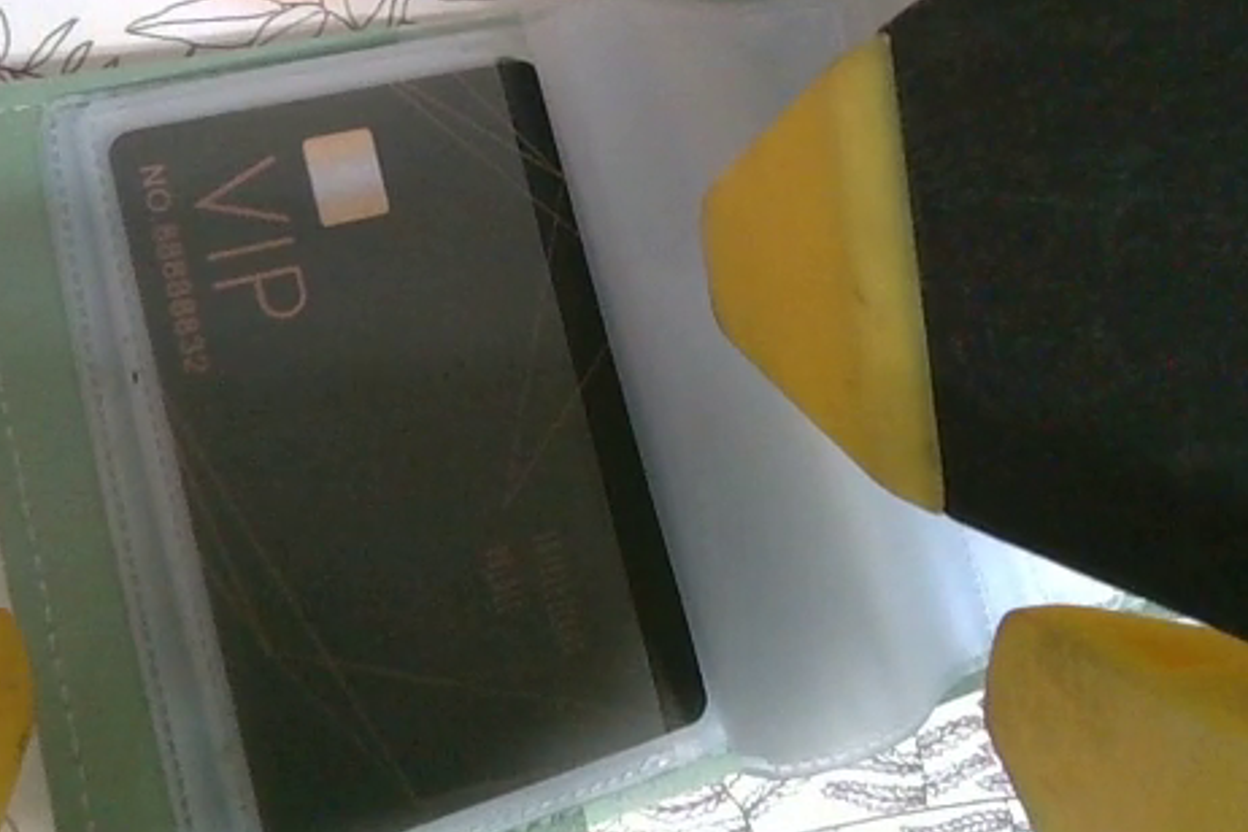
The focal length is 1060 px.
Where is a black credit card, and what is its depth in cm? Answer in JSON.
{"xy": [449, 619], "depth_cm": 12.5}
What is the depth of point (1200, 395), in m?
0.06
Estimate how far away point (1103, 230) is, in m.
0.07
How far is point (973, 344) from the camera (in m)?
0.07
